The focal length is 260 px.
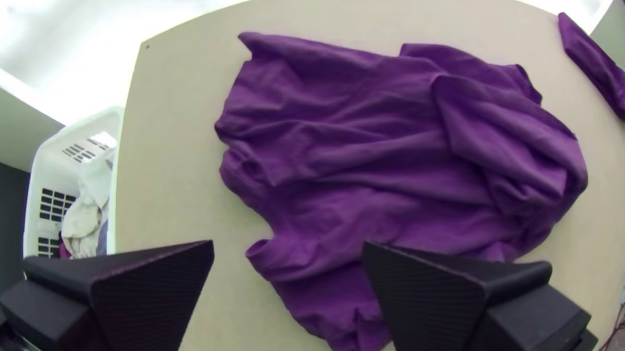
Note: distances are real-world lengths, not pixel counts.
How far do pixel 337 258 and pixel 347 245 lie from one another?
0.54 inches

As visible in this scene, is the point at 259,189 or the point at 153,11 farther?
the point at 153,11

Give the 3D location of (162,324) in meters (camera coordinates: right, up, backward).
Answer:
(-0.045, -0.047, -0.059)

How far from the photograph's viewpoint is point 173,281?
68 millimetres

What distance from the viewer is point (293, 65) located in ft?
0.83

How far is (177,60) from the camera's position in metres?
0.32

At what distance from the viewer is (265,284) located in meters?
0.23

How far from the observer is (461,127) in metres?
0.21

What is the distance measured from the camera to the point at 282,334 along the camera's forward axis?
0.711 ft

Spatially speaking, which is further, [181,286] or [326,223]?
[326,223]

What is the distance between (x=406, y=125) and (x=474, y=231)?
126 millimetres

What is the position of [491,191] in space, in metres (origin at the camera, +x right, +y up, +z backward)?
(0.177, -0.014, -0.205)

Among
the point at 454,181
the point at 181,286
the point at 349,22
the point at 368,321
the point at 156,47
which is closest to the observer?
the point at 181,286

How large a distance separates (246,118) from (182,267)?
192 mm

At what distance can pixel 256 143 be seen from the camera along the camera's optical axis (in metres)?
0.24

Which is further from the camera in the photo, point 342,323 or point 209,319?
point 209,319

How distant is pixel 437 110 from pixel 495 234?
0.459ft

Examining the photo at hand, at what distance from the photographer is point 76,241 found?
36.1 centimetres

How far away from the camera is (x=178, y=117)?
291 mm

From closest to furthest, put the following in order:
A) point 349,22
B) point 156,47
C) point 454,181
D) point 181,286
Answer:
1. point 181,286
2. point 454,181
3. point 349,22
4. point 156,47

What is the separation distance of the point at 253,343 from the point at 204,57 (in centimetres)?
37.3

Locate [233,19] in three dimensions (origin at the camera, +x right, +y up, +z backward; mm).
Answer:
(-117, 247, -331)
